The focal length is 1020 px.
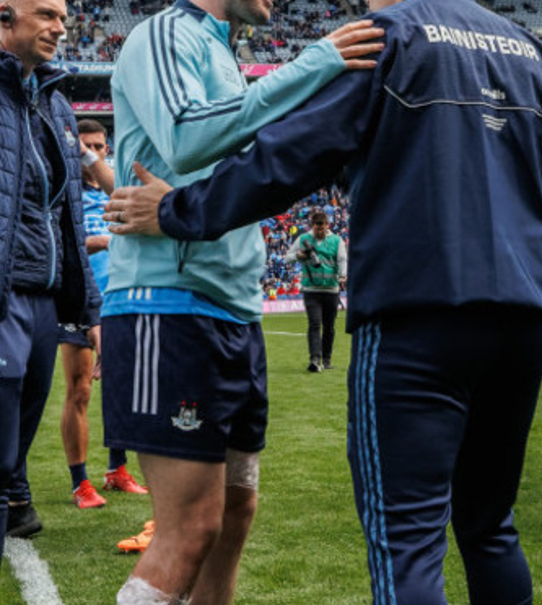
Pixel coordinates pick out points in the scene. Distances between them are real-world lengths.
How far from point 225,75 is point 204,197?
496 mm

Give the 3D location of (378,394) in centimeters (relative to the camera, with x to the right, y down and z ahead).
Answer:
(22, 19, 208)

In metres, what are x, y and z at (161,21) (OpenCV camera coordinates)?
(-0.25, -0.64, 2.37)

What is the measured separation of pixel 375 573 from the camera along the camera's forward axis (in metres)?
2.08

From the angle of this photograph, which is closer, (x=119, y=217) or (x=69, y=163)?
(x=119, y=217)

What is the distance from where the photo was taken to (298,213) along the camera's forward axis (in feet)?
132

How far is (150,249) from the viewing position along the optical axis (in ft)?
7.70

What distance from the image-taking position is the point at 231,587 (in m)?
2.62

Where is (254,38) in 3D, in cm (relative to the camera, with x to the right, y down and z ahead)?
(-72, -1174, 4574)

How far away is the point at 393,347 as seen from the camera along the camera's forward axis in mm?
2076

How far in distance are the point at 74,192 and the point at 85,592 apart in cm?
160

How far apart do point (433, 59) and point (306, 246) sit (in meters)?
11.5

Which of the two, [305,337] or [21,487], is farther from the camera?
[305,337]

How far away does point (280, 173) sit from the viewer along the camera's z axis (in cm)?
203

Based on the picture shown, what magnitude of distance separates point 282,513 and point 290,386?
6.47 m

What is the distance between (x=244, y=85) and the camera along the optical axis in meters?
2.59

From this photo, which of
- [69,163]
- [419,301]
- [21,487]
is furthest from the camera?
[21,487]

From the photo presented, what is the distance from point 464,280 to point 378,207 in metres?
0.24

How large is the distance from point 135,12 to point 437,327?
44463 millimetres

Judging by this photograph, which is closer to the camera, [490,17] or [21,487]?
[490,17]

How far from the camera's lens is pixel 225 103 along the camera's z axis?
213 centimetres

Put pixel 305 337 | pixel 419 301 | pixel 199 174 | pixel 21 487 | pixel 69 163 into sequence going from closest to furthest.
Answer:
1. pixel 419 301
2. pixel 199 174
3. pixel 69 163
4. pixel 21 487
5. pixel 305 337

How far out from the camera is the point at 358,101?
6.76 ft
